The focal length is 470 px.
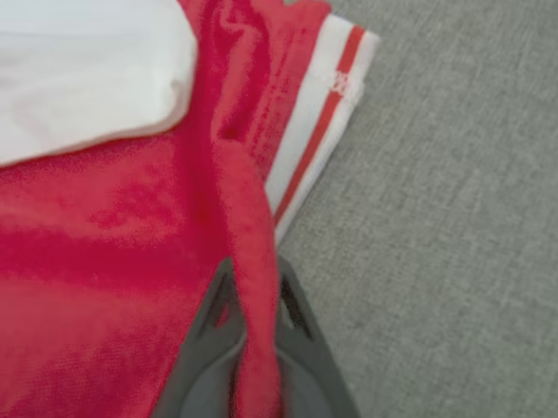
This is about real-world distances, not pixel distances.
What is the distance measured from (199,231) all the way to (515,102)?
0.091 m

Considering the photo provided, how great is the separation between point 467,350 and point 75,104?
0.106 meters

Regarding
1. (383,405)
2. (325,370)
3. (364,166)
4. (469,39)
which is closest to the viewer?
(325,370)

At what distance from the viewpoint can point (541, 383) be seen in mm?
100

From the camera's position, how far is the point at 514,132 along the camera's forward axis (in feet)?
0.416

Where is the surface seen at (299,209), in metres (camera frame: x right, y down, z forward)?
(0.005, 0.000, 0.113)

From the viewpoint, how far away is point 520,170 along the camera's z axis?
122mm

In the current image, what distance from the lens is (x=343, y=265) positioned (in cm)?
10.8

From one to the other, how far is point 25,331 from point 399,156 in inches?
3.78

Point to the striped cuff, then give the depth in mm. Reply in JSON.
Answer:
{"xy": [323, 107], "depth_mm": 119}

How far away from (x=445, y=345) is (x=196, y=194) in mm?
65

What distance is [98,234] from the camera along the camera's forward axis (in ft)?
0.332

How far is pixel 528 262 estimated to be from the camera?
0.112 metres

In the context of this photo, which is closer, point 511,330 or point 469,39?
point 511,330

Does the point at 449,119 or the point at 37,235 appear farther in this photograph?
the point at 449,119

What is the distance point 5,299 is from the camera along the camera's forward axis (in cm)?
9.6

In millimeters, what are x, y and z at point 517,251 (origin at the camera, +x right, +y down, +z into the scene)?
(56, 10, 113)

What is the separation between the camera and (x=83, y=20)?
12.2cm
